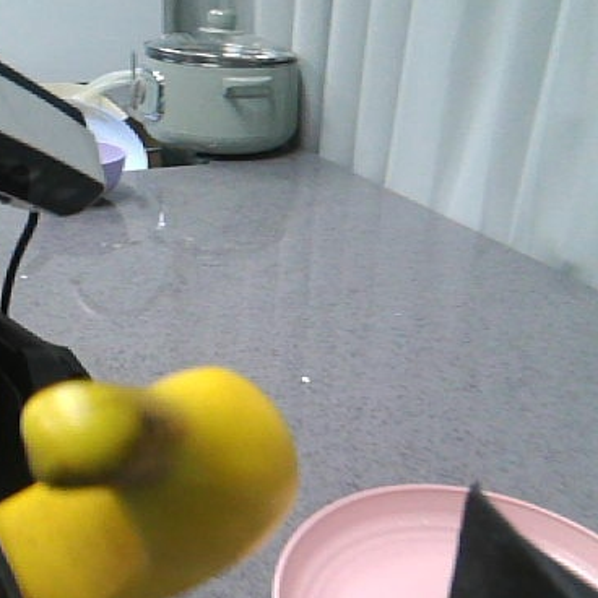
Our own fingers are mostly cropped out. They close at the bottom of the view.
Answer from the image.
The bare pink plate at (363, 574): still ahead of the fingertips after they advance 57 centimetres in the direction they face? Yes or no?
no
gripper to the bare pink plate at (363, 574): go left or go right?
right
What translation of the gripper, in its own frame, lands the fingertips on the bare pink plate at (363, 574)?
7.8 centimetres right, 18.1 centimetres down, 26.0 centimetres forward
